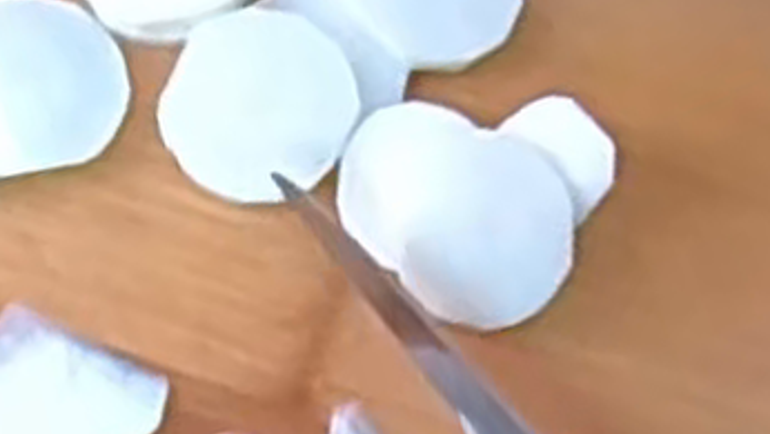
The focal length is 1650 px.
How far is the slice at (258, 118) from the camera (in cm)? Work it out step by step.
Edge pixels: (156, 107), (361, 107)
True span ≈ 7.0 cm
Span in pixels = 361 - 156 = 205 px
Depth = focal length × true span / span in pixels = 1650 × 7.0 / 205 = 56.3 cm
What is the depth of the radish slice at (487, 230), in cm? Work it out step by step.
Edge pixels: (487, 130), (487, 332)
True span ≈ 6.6 cm
Span in pixels = 332 - 130 = 202 px
Depth = focal length × true span / span in pixels = 1650 × 6.6 / 202 = 53.9 cm
